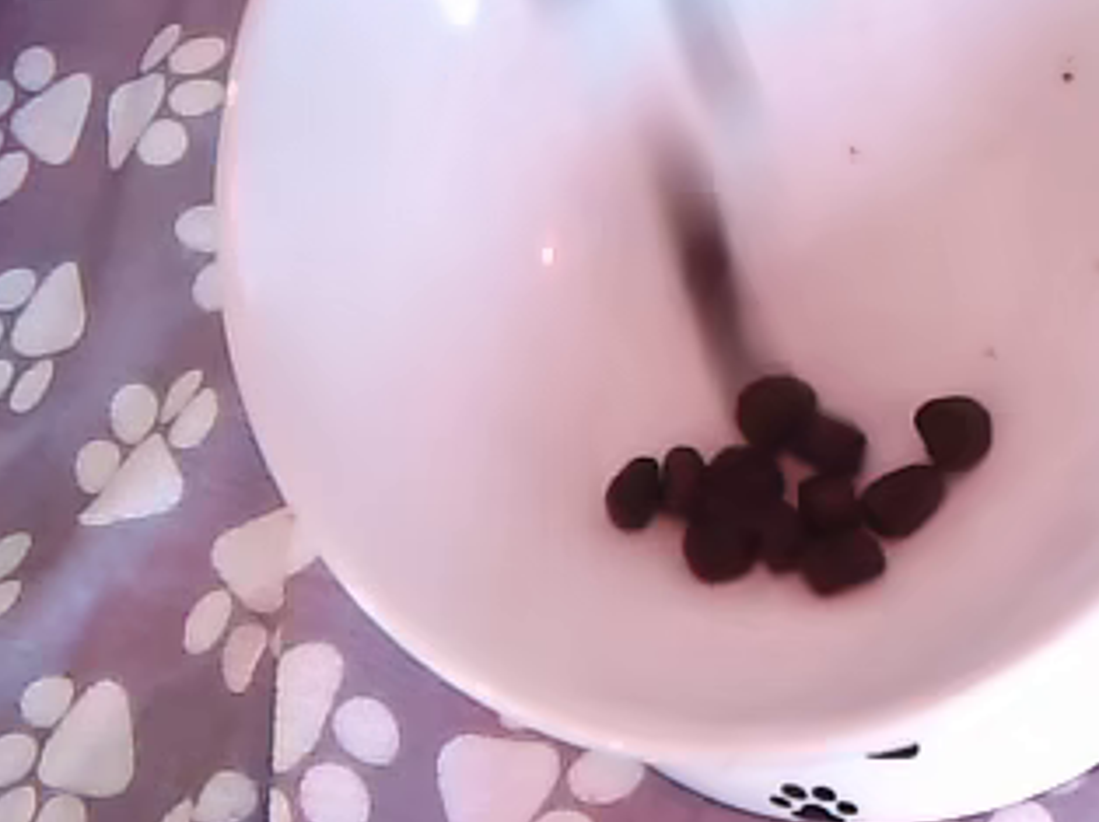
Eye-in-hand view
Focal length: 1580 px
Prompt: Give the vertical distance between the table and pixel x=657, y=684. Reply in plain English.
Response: Relative to the table, the height of pixel x=657, y=684 is 0.048m.

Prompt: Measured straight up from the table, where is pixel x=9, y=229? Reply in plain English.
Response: Relative to the table, the height of pixel x=9, y=229 is 0.000m.

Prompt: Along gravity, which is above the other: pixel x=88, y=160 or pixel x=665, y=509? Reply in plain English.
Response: The one that's higher is pixel x=665, y=509.

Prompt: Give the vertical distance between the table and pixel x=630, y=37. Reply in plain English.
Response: Relative to the table, the height of pixel x=630, y=37 is 0.051m.

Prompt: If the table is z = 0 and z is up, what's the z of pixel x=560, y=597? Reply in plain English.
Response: Relative to the table, the height of pixel x=560, y=597 is 0.041m.

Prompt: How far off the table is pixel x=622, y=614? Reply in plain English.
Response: Pixel x=622, y=614 is 0.040m above the table.

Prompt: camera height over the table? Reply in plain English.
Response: The camera is 0.210m above the table.

